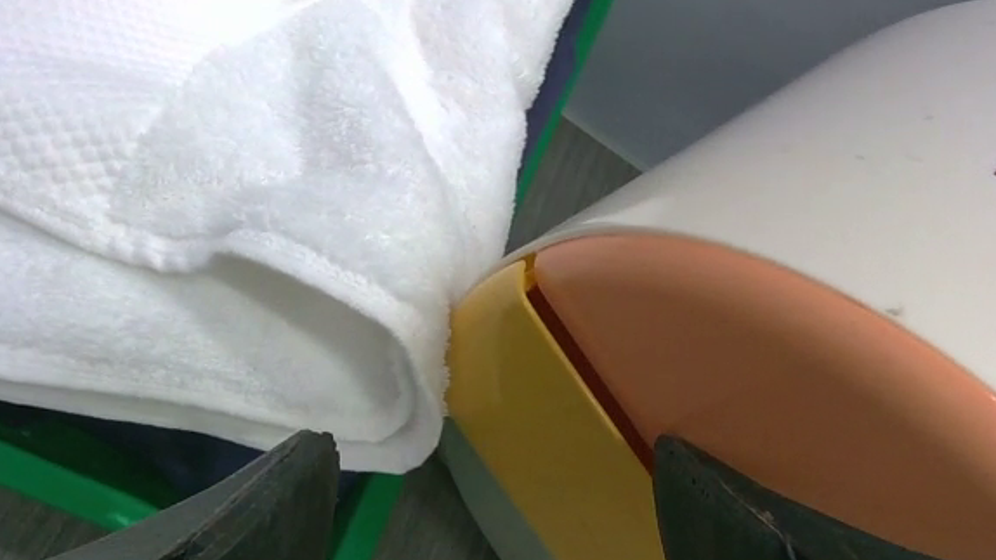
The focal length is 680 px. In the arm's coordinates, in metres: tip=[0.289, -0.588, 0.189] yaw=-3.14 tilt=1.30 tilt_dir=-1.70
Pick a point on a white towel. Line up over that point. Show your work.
White towel: pixel (238, 156)
Spot straight below the gripper: (372, 525)
Error right in the image ≈ -0.062 m
Error up in the image ≈ 0.075 m
Image right, in the arm's axes = (cos(yaw), sin(yaw)) = (cos(-3.14), sin(-3.14)) = (-1.000, -0.002)
Image up, in the arm's axes = (-sin(yaw), cos(yaw)) = (0.002, -1.000)
Move = error right * image right + error up * image up = -0.062 * (-1.000, -0.002) + 0.075 * (0.002, -1.000) = (0.062, -0.075) m
Goal = tip + move = (0.289, -0.588) + (0.062, -0.075) = (0.351, -0.663) m
Length of the move = sqrt(0.062^2 + (-0.075)^2) = 0.097 m
Already lined up (within 0.02 m)? 0.097 >= 0.02, so no
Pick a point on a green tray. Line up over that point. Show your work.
Green tray: pixel (61, 467)
Spot straight below the gripper: (372, 525)
Error right in the image ≈ -0.095 m
Error up in the image ≈ 0.009 m
Image right, in the arm's axes = (cos(yaw), sin(yaw)) = (cos(-3.14), sin(-3.14)) = (-1.000, -0.002)
Image up, in the arm's axes = (-sin(yaw), cos(yaw)) = (0.002, -1.000)
Move = error right * image right + error up * image up = -0.095 * (-1.000, -0.002) + 0.009 * (0.002, -1.000) = (0.095, -0.009) m
Goal = tip + move = (0.289, -0.588) + (0.095, -0.009) = (0.384, -0.597) m
Length of the move = sqrt(0.095^2 + (-0.009)^2) = 0.095 m
Already lined up (within 0.02 m)? 0.095 >= 0.02, so no
